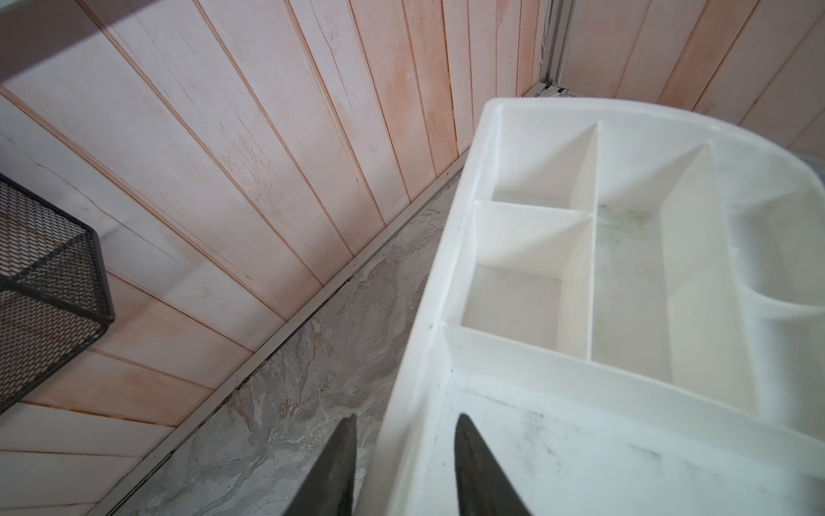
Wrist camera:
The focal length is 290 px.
sideways move to the top tray located at [625, 268] = 12 centimetres right
gripper advance to level with the top tray located at [625, 268] = 8 centimetres
